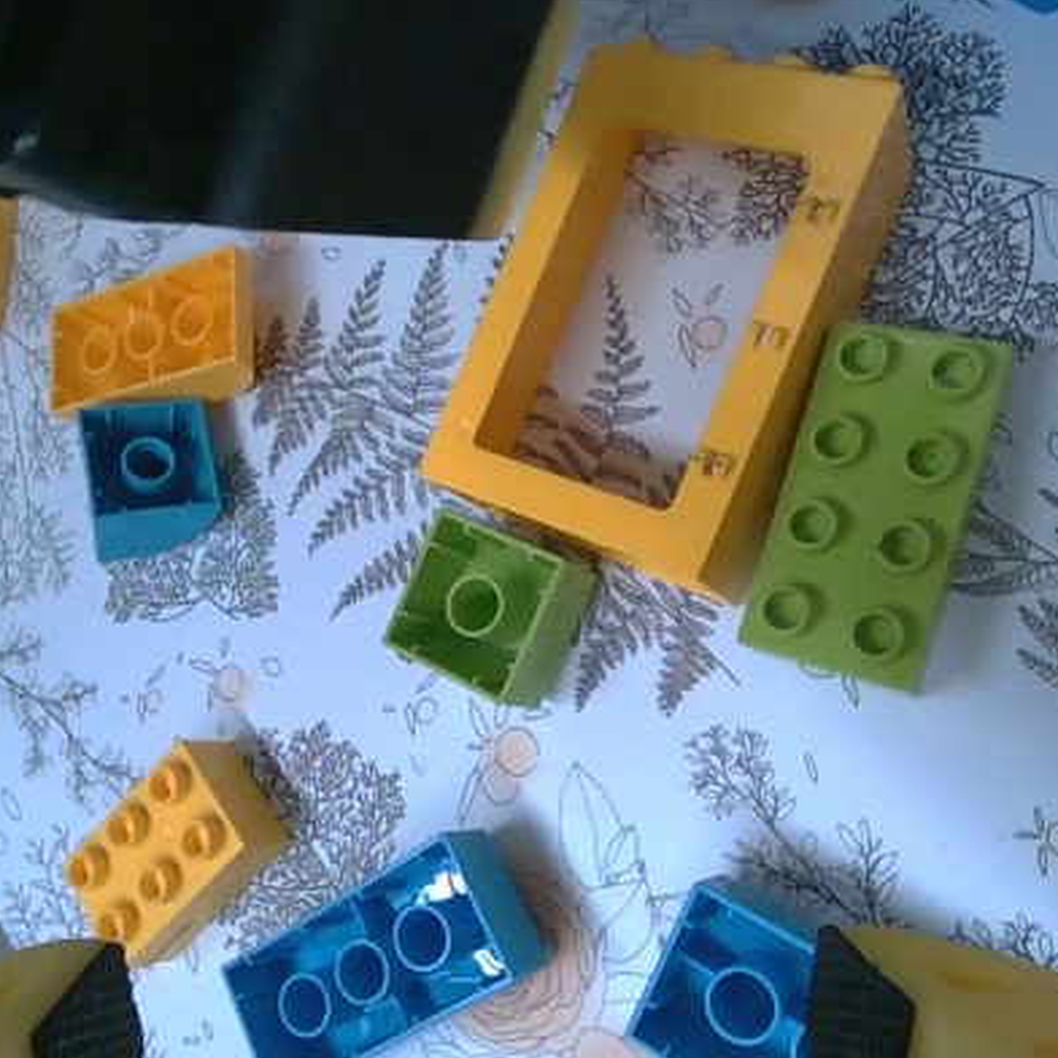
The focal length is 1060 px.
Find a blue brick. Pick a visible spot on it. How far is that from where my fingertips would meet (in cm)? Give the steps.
Where the fingertips would meet: pixel (472, 983), depth ≈ 9.3 cm
Blue brick: pixel (435, 932), depth ≈ 21.8 cm
Ahead = object depth − fingertip depth = 21.8 − 9.3 = 12.5 cm
Right of the fingertips ≈ -0.6 cm
Down from the fingertips ≈ 3.7 cm
Distance = √(ahead² + right² + down²) = √(12.5² + (-0.6)² + 3.7²) = 13.0 cm
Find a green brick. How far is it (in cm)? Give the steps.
Position in the image: (848, 584)
Opposite edges: (825, 668), (922, 334)
Apparent size = √((922 − 825)² + (668 − 334)²) = 348 px
Actual size ≈ 6.3 cm
Depth = focal length × actual size ÷ apparent size = 1060 × 6.3 ÷ 348 = 19.2 cm
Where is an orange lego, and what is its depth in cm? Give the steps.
Position in the image: (838, 122)
Opposite edges: (575, 539), (772, 65)
Apparent size = √((772 − 575)² + (539 − 65)²) = 513 px
Actual size ≈ 9.6 cm
Depth = focal length × actual size ÷ apparent size = 1060 × 9.6 ÷ 513 = 19.8 cm
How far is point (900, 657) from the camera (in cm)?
18.2
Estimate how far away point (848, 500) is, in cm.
18.9
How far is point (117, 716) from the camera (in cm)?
28.5
